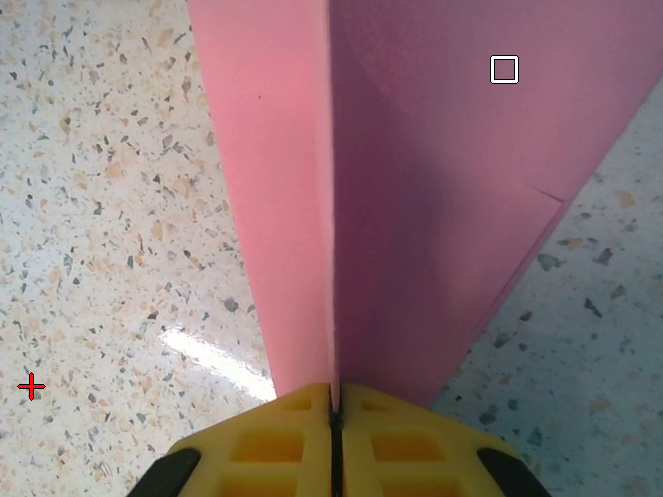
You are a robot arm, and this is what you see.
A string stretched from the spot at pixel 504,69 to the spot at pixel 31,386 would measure 15 cm.
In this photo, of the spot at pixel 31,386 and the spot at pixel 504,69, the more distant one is the spot at pixel 31,386.
